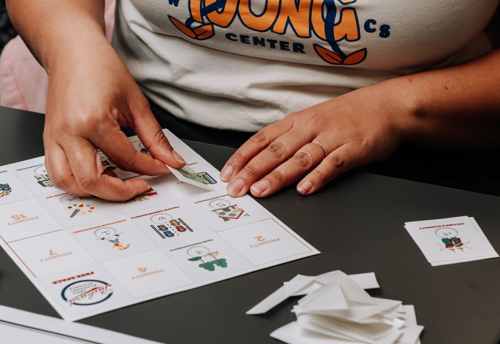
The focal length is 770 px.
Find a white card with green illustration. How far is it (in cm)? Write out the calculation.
Location: (194, 167)
Endpoints: (163, 130), (216, 189)
Apparent size = √((216 - 163)² + (189 - 130)²) = 79 px
Real size ≈ 6.0 cm
Depth = focal length · real size / apparent size = 770 · 6.0 / 79 = 58.5 cm
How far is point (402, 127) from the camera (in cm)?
65.8
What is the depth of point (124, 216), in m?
0.53
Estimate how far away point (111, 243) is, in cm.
49.7
